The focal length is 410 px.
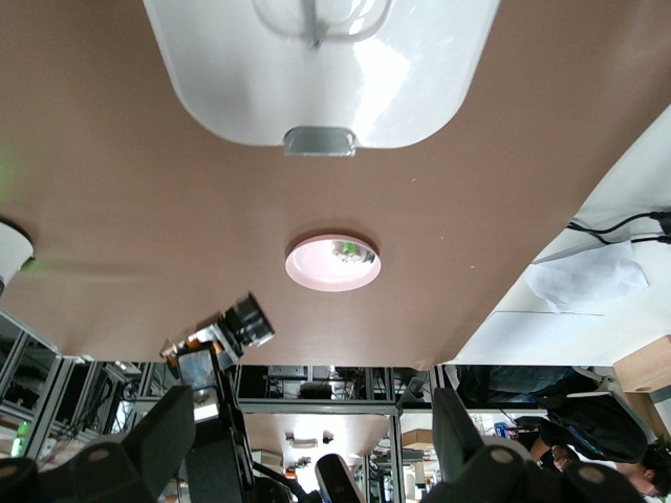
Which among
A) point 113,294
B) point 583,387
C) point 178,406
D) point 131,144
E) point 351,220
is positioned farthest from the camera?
point 583,387

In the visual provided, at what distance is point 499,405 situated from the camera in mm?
2045

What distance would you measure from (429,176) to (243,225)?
1.052 feet

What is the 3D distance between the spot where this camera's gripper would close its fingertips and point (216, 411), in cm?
25.0

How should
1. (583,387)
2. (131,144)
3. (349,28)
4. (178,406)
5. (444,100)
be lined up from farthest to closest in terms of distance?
(583,387), (131,144), (444,100), (349,28), (178,406)

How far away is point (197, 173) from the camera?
1.962ft

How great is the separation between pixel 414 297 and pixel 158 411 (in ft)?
2.70

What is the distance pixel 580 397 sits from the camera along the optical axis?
6.888ft

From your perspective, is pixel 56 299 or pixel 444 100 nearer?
pixel 444 100

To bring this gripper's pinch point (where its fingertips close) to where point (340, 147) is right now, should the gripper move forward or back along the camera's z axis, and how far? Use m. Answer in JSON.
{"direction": "forward", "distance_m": 0.196}

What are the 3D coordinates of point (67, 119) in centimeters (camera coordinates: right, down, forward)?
(-34.9, -17.5, 51.8)

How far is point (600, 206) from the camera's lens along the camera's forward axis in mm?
677

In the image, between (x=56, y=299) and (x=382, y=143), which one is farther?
(x=56, y=299)

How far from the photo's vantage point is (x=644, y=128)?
537 mm

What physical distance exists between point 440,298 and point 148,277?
0.64 metres

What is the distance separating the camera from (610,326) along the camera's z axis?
3.570 feet

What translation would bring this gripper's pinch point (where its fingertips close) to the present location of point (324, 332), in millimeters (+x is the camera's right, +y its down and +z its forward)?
(-28, 141, 912)

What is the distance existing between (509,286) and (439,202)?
13.61 inches

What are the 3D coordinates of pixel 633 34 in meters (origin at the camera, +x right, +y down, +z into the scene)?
(0.317, -0.239, 0.434)

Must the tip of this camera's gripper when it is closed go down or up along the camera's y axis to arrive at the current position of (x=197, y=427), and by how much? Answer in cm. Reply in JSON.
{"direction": "down", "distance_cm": 9.5}

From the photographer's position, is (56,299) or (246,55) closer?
(246,55)

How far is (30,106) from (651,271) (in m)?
1.12

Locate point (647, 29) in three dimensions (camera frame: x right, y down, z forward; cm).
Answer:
(32.9, -24.1, 43.1)

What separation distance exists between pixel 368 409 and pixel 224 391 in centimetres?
158.9

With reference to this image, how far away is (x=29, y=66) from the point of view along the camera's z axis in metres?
0.46

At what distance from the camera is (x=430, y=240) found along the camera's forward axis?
74.1 centimetres

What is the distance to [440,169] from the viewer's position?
1.951 feet
